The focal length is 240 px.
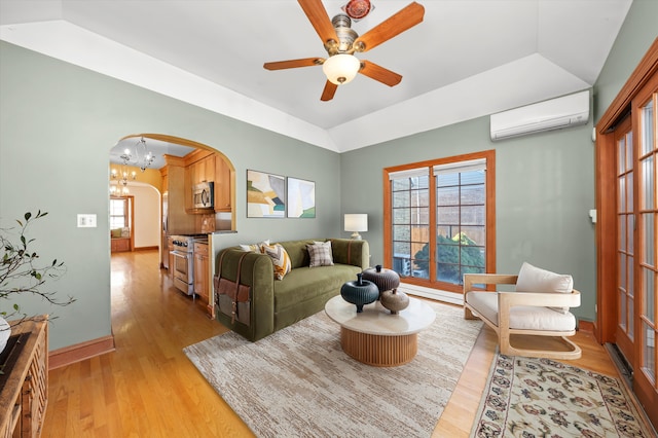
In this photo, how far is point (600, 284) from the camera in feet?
7.47

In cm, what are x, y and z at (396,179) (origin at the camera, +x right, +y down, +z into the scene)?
(116, -68, 413)

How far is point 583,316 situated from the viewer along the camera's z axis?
2555 mm

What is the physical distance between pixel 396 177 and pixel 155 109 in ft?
11.2

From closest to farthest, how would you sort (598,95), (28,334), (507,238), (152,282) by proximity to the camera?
(28,334) < (598,95) < (507,238) < (152,282)

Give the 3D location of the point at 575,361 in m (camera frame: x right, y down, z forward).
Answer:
(2.08, 1.20, 2.01)

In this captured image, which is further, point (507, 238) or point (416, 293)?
point (416, 293)

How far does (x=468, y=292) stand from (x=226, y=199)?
3.65m

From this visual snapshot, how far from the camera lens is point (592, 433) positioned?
1355mm

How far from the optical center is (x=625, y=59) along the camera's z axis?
1.73 m

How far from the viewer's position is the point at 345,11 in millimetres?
1725

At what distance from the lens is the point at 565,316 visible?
2055mm

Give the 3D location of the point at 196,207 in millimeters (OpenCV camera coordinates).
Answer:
(-2681, -240, 4844)

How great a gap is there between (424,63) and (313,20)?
1.61 m

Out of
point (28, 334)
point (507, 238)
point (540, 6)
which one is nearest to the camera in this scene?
point (28, 334)

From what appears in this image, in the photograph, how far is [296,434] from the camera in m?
1.37

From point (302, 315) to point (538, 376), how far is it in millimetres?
2145

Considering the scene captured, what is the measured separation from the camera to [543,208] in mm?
2797

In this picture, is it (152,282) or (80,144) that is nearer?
(80,144)

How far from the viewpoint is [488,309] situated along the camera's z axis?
88.7 inches

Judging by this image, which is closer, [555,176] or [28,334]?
[28,334]

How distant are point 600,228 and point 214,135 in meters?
4.27

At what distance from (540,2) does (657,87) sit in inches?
41.5
